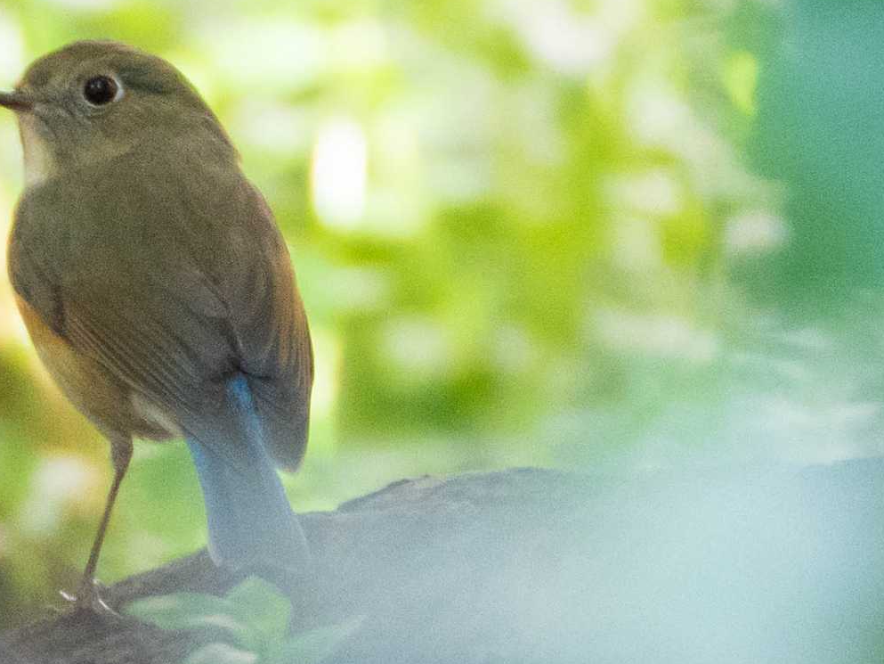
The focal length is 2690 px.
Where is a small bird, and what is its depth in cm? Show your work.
Position in the image: (158, 287)
Edges: (71, 46), (268, 567)
Apparent size = √((268 − 71)² + (567 − 46)²) = 557 px
Actual size ≈ 12.3 cm
Depth = focal length × actual size ÷ apparent size = 2690 × 12.3 ÷ 557 = 59.4 cm
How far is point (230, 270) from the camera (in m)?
0.585
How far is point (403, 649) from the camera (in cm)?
48.0
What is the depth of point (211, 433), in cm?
56.4
